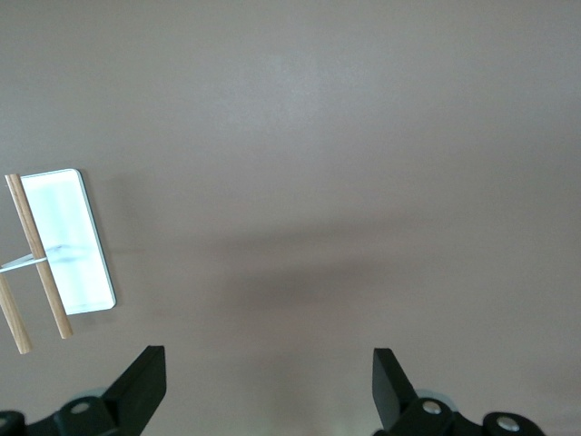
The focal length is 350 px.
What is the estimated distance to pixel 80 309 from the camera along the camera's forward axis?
0.586 m

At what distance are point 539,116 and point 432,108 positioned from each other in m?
0.158

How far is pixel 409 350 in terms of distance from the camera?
596 mm

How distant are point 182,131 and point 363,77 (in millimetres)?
278

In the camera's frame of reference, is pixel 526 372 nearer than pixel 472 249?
No

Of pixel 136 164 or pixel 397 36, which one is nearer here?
pixel 397 36

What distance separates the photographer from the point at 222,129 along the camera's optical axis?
52.6 cm

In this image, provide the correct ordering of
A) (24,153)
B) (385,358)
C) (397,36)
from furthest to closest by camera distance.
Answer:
(24,153) > (397,36) > (385,358)

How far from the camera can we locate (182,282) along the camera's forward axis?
579 millimetres

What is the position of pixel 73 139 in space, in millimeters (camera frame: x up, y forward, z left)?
(126, 534, 336)

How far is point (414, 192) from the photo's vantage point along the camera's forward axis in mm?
540

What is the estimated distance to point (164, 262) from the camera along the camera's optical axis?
57.2cm

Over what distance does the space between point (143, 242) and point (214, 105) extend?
245 mm

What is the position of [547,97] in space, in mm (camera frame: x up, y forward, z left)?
(180, 506, -370)

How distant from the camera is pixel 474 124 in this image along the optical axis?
51.7cm

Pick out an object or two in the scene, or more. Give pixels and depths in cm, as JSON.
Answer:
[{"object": "rack", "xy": [57, 246], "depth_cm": 56.2}]

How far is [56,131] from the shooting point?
20.93 inches

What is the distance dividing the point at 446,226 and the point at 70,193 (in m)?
0.589
